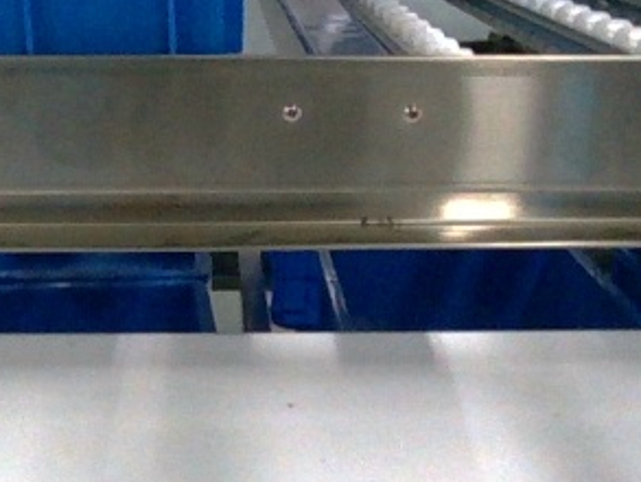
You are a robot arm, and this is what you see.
If you stretched a string from pixel x=449, y=406 straight to pixel x=119, y=93, how long would it be? No need to be exact.
10 inches
Is pixel x=302, y=362 or pixel x=119, y=93 the nearer one?
pixel x=119, y=93
Say the depth of pixel x=121, y=417. No need to be exact.
18 inches
Tell me the distance from the viewpoint to pixel x=77, y=310. No need to be exact.
42 inches
